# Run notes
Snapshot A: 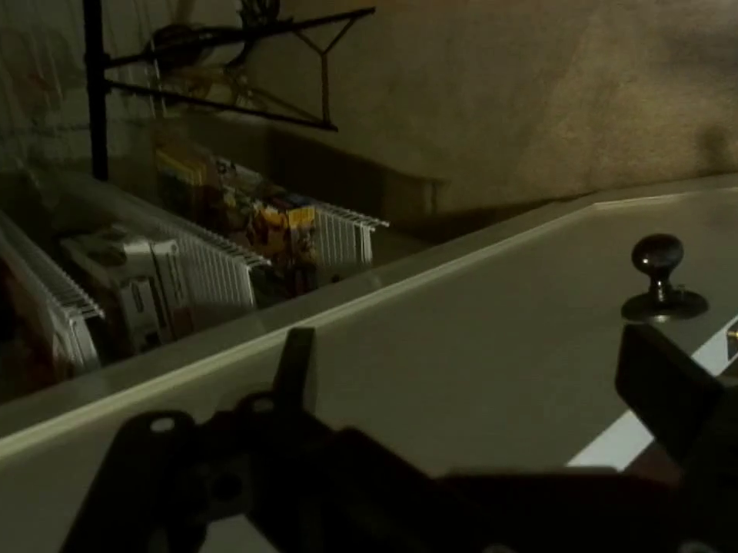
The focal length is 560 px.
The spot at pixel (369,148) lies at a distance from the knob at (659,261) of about 176 cm.
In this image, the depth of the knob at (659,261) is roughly 49 cm.
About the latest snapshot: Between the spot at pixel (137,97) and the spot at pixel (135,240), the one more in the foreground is the spot at pixel (135,240).
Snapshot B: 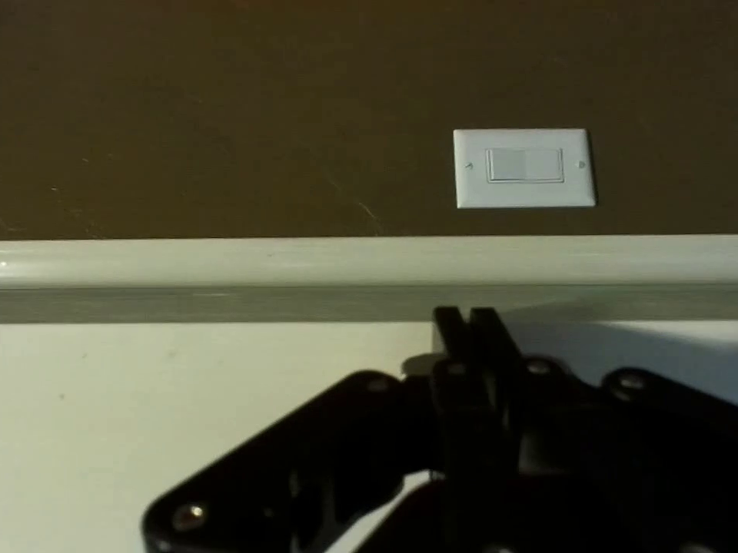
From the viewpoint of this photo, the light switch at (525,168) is 51 cm away.
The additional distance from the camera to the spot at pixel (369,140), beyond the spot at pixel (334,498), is 39 cm.
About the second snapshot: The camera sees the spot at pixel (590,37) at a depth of 55 cm.
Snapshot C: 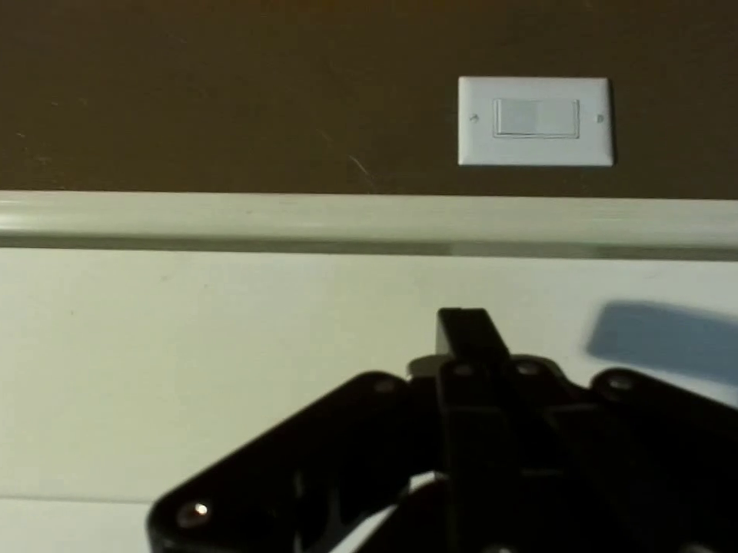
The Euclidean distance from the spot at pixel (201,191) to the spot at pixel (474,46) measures 26 cm.
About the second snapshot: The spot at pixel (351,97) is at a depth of 53 cm.
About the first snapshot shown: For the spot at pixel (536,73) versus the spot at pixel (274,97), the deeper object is the spot at pixel (274,97).
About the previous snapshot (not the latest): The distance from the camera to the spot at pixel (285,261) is 47 cm.
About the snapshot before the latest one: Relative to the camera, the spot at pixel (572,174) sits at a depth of 51 cm.
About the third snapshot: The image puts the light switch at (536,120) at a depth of 46 cm.
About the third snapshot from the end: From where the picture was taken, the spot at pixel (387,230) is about 223 cm away.
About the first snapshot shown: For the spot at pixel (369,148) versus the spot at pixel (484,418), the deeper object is the spot at pixel (369,148).
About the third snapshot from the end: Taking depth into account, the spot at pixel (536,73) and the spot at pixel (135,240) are 113 cm apart.
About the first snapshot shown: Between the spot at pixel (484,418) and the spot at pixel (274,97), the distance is 237 cm.
